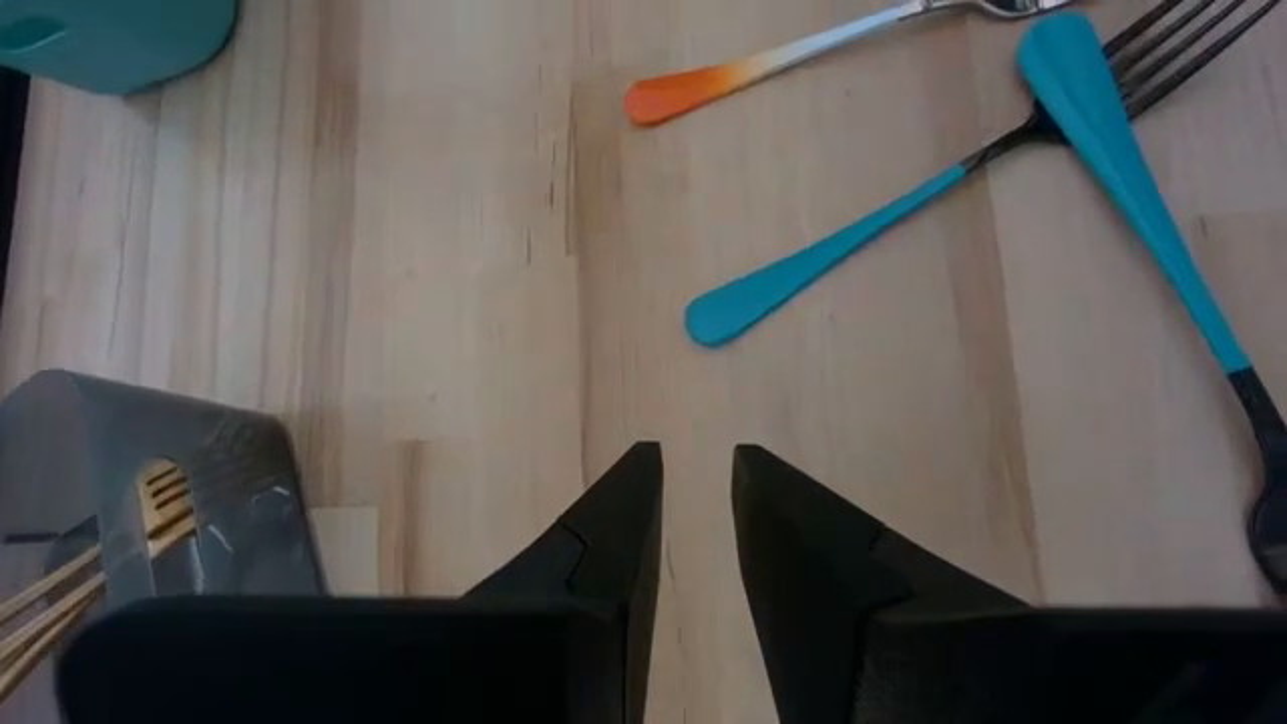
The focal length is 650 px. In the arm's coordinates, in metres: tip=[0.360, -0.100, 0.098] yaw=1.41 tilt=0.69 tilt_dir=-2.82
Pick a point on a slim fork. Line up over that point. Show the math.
Slim fork: pixel (1155, 67)
Spot straight below the gripper: (801, 505)
Offset right in the picture ≈ 0.108 m
Offset up in the picture ≈ 0.118 m
Picture right, in the arm's axes = (cos(yaw), sin(yaw)) = (cos(1.41), sin(1.41)) = (0.160, 0.987)
Picture up, in the arm's axes = (-sin(yaw), cos(yaw)) = (-0.987, 0.160)
Move = offset right · picture right + offset up · picture up = 0.108 · (0.160, 0.987) + 0.118 · (-0.987, 0.160) = (-0.099, 0.125) m
New position = tip + move = (0.360, -0.100) + (-0.099, 0.125) = (0.261, 0.025) m
Length of the move = √((-0.099)² + 0.125²) = 0.159 m
Already lined up (within 0.02 m)? 0.159 ≥ 0.02, so no
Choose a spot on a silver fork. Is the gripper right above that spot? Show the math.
Silver fork: pixel (664, 97)
Spot straight below the gripper: (801, 505)
Offset right in the picture ≈ -0.038 m
Offset up in the picture ≈ 0.147 m
Picture right, in the arm's axes = (cos(yaw), sin(yaw)) = (cos(1.41), sin(1.41)) = (0.160, 0.987)
Picture up, in the arm's axes = (-sin(yaw), cos(yaw)) = (-0.987, 0.160)
Move = offset right · picture right + offset up · picture up = -0.038 · (0.160, 0.987) + 0.147 · (-0.987, 0.160) = (-0.151, -0.014) m
New position = tip + move = (0.360, -0.100) + (-0.151, -0.014) = (0.209, -0.114) m
Length of the move = √((-0.151)² + (-0.014)²) = 0.152 m
Lined up (within 0.02 m)? 0.152 ≥ 0.02, so no
